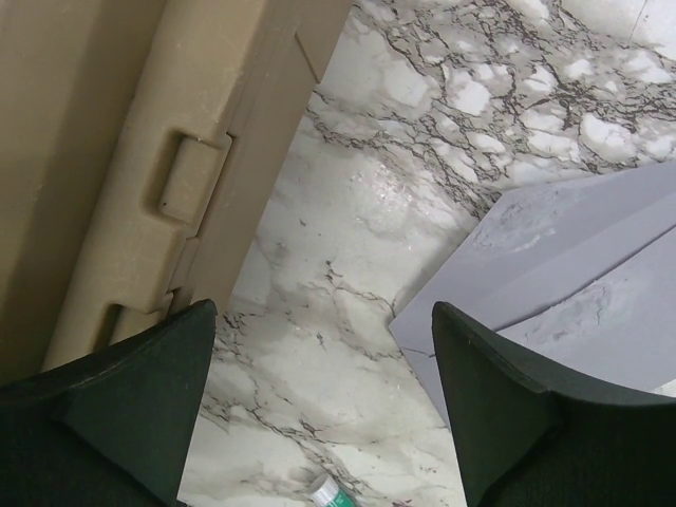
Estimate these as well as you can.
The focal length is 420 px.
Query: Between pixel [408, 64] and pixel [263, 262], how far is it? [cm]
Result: 17
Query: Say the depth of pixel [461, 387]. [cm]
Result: 11
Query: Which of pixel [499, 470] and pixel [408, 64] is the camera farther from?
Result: pixel [408, 64]
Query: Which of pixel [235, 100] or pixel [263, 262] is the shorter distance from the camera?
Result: pixel [235, 100]
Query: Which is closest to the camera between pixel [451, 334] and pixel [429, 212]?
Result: pixel [451, 334]
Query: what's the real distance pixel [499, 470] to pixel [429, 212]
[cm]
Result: 21
